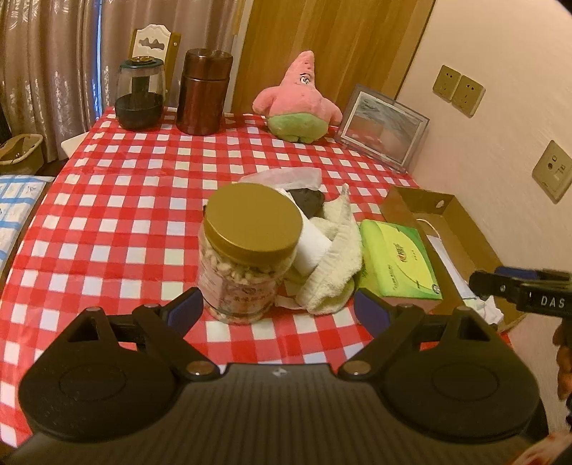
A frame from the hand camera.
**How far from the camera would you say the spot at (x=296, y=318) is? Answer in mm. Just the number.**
325

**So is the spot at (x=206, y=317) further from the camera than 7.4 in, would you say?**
yes

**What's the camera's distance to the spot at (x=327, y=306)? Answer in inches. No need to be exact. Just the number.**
13

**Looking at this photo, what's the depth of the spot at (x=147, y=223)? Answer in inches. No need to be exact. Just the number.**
15

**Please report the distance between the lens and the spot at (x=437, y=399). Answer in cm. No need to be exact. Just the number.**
4

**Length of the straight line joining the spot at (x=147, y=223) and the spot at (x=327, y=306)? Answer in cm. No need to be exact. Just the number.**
29

